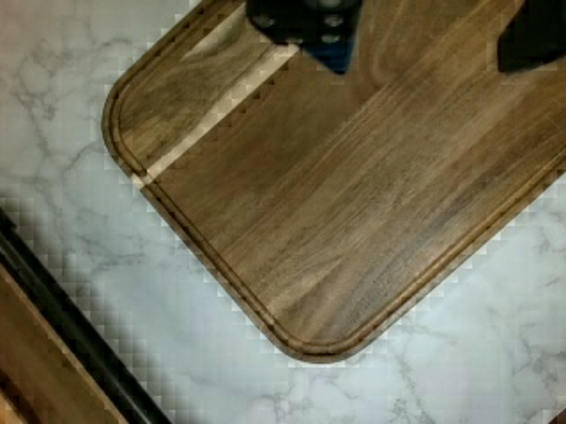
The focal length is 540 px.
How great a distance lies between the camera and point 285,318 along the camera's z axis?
44.8cm

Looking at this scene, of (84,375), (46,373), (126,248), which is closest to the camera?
(46,373)

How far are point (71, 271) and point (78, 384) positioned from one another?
0.100m

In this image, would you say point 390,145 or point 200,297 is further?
point 200,297

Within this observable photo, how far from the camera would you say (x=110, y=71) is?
49.9 centimetres

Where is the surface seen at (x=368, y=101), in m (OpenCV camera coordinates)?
(0.072, -0.092, 0.451)

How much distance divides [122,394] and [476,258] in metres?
0.288

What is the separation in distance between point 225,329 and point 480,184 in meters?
0.244

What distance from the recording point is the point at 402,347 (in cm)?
44.7

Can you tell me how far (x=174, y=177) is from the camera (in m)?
0.474

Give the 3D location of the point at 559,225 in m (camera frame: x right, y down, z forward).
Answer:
(0.226, 0.011, 0.434)

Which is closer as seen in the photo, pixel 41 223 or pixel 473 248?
pixel 473 248

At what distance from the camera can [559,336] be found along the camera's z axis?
428mm

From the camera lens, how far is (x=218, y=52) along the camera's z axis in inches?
18.76

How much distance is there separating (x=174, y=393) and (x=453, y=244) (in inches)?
10.43

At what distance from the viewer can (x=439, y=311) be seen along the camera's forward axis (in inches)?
17.51

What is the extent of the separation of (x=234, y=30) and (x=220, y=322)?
0.825ft

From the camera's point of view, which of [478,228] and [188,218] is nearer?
[478,228]

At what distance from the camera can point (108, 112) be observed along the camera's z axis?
1.613ft

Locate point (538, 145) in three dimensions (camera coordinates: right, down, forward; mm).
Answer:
(207, -54, 430)

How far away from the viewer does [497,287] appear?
0.438m

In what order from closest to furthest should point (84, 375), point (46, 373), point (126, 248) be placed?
point (46, 373), point (84, 375), point (126, 248)

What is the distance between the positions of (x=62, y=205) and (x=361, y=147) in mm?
268
